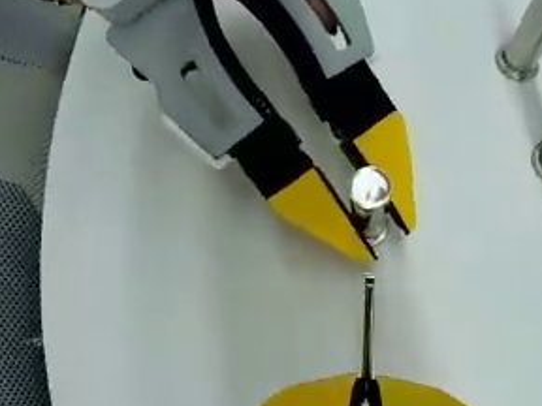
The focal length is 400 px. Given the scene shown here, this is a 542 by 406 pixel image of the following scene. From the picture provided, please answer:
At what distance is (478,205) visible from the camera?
17.0 centimetres

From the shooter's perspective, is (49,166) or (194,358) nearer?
(194,358)

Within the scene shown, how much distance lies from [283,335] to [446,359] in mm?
75

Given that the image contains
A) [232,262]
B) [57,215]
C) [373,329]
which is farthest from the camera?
[57,215]

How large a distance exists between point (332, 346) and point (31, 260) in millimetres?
219

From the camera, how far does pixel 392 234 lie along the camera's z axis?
17.5 centimetres

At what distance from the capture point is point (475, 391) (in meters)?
0.148

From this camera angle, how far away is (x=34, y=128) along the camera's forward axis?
0.256 m

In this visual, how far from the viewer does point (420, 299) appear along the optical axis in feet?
0.541

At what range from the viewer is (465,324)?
0.157m

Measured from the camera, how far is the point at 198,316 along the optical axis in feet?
0.605

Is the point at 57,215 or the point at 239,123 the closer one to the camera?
the point at 239,123

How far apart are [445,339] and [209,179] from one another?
137mm

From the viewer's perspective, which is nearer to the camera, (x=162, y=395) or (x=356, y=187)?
(x=356, y=187)

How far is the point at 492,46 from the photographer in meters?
0.191

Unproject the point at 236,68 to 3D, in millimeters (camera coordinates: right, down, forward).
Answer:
(-14, -49, 140)

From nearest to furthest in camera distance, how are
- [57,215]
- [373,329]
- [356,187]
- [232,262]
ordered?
[356,187], [373,329], [232,262], [57,215]

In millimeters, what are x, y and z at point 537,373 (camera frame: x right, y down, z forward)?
(119, 81, 142)

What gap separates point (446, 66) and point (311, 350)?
0.532 ft

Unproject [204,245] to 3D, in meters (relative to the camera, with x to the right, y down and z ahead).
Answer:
(-0.033, 0.020, 0.193)

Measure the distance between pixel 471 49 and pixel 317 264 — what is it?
0.147 m

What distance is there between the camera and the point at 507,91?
0.182m

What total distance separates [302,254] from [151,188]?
0.290 ft
